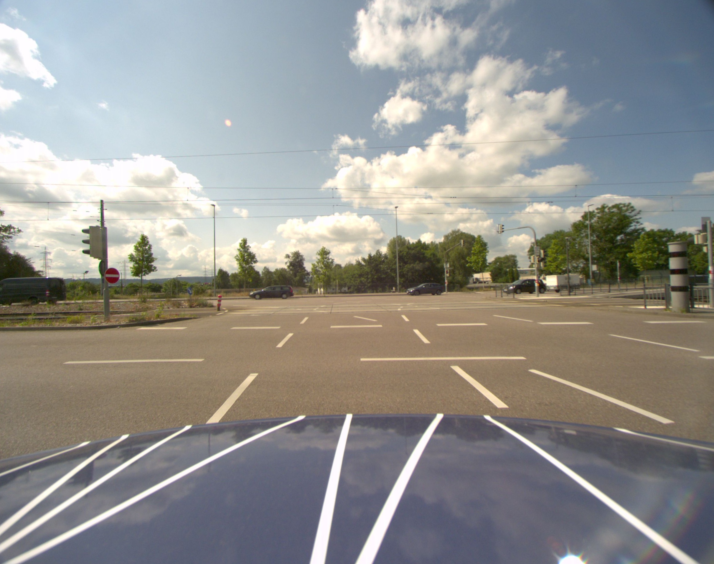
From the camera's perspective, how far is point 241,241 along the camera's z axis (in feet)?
120

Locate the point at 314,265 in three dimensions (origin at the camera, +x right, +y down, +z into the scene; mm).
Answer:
(-6138, -2318, 38254)

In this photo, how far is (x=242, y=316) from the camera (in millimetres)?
12054

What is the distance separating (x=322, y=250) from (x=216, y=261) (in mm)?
14227

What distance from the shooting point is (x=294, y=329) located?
8557mm

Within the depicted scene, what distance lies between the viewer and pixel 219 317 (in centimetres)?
1175

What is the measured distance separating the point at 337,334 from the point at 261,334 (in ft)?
7.41

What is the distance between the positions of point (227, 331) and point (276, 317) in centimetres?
298

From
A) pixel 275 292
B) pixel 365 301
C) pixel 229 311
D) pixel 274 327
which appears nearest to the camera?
pixel 274 327

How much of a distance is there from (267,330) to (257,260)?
3027 centimetres

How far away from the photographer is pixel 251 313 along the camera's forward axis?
43.6 ft

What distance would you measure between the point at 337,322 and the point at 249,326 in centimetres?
310

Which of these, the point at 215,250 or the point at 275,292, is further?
the point at 215,250

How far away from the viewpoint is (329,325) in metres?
9.31

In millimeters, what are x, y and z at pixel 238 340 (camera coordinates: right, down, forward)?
(-3259, 1591, 7275)

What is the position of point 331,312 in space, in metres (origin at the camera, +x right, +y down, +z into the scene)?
(-1.26, 1.50, 13.28)

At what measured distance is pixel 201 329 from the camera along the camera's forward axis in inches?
350

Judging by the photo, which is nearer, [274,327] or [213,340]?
[213,340]

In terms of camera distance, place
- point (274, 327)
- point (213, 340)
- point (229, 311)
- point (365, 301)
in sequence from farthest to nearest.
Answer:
point (365, 301), point (229, 311), point (274, 327), point (213, 340)

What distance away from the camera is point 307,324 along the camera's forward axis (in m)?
9.63

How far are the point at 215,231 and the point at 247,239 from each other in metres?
4.03

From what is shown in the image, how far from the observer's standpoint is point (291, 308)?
15974mm

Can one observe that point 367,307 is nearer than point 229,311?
Yes
